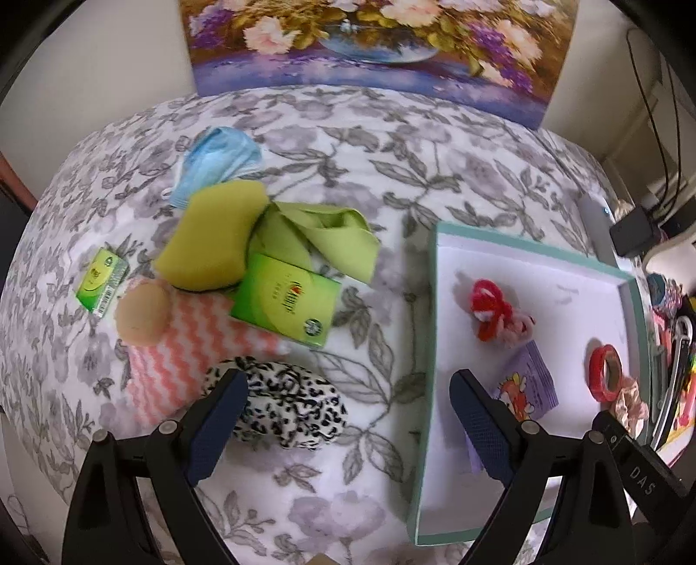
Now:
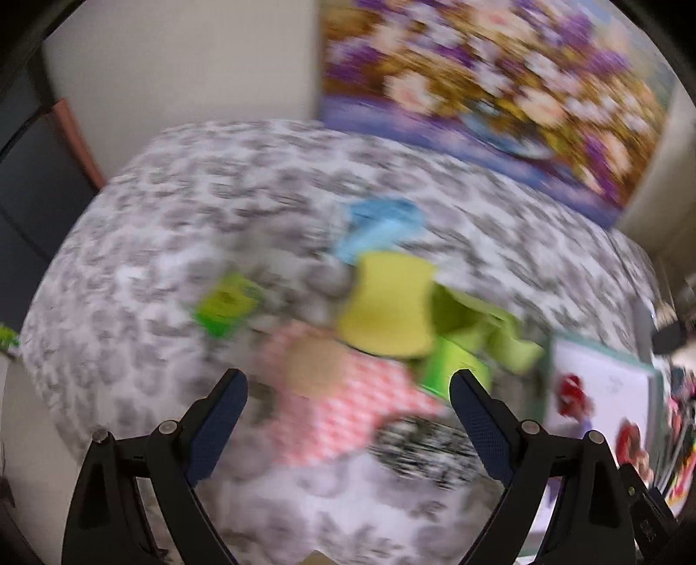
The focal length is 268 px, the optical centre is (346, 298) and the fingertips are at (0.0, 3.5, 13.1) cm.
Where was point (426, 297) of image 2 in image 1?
[246, 217]
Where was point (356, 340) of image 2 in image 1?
[172, 280]
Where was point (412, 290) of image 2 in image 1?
[226, 212]
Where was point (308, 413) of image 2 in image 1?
[146, 364]
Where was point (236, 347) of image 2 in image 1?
[106, 316]
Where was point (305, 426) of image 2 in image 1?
[147, 379]
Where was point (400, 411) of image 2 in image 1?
[226, 349]
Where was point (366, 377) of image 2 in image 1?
[188, 316]
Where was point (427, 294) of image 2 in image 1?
[248, 214]
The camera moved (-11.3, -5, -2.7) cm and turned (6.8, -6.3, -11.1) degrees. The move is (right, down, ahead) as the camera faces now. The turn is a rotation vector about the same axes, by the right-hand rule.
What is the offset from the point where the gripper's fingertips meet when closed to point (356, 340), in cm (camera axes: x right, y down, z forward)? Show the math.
Same point in image 1: (172, 280)
Lens distortion: too large to triangulate
Depth by eye ≈ 20.9 cm
Right of the camera = (x - centre x) · depth / focal length = (356 - 346) · 20.9 / 268 = 0.8 cm
Down from the camera = (y - centre y) · depth / focal length = (340 - 298) · 20.9 / 268 = 3.3 cm
From the fingertips = (right, down, depth) - fingertips = (0.8, 3.3, 20.9) - (0.0, 3.5, 13.1) = (0.8, -0.2, 7.8) cm
Between the fingers? no
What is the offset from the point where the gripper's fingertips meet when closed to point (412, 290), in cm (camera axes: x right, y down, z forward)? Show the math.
Same point in image 1: (226, 212)
Lens distortion: too large to triangulate
Depth by eye ≈ 22.1 cm
Right of the camera = (x - centre x) · depth / focal length = (412 - 346) · 22.1 / 268 = 5.4 cm
Down from the camera = (y - centre y) · depth / focal length = (290 - 298) · 22.1 / 268 = -0.7 cm
From the fingertips = (right, down, depth) - fingertips = (5.4, -0.7, 22.1) - (0.0, 3.5, 13.1) = (5.4, -4.2, 9.0) cm
Between the fingers? no
